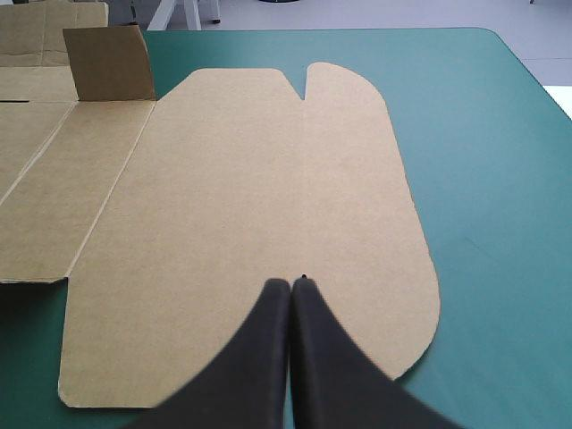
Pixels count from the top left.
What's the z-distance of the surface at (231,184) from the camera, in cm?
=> approximately 42.3 cm
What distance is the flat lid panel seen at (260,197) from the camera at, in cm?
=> approximately 40.8 cm
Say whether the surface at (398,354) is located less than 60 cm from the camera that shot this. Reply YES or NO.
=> YES
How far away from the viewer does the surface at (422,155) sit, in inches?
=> approximately 18.1 in
